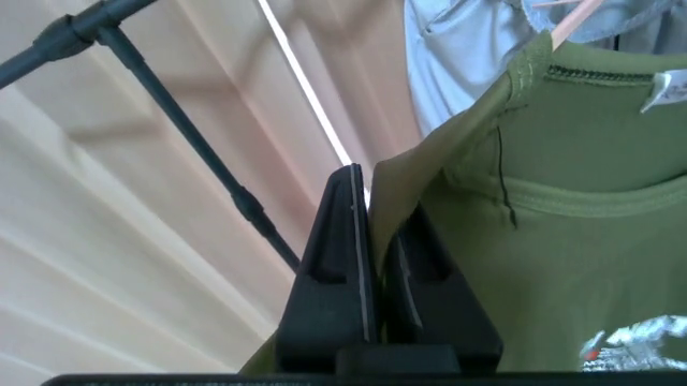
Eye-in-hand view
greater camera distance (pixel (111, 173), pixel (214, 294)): pixel (214, 294)
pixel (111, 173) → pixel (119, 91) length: 18.8cm
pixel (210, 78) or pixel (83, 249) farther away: pixel (83, 249)
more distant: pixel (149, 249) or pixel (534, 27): pixel (149, 249)
